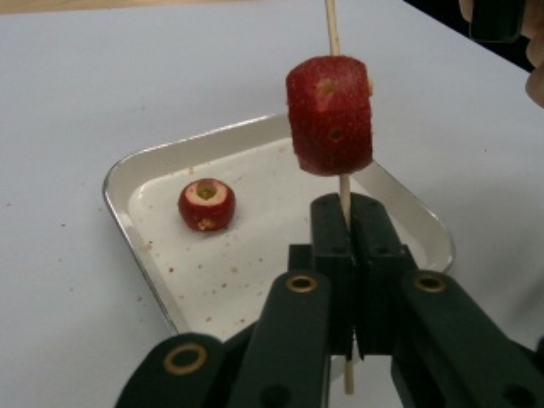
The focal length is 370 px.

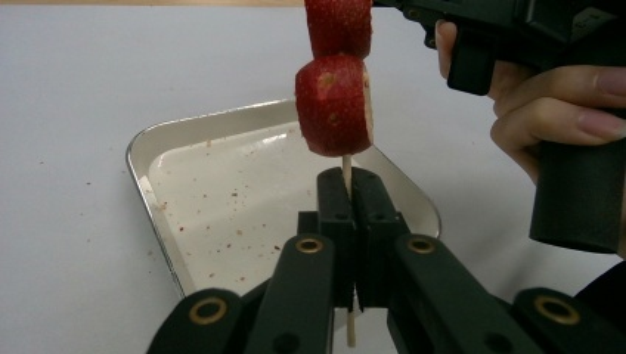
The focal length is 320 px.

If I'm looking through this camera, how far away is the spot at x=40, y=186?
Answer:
About 17.4cm.
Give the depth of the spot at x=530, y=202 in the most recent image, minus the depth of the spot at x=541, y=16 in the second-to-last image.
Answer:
12.4cm.
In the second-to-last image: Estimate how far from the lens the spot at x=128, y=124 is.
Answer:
About 25.9cm.
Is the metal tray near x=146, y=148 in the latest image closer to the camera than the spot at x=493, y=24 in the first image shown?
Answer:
No.
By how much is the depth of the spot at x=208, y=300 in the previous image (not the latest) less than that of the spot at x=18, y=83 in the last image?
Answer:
5.5cm.
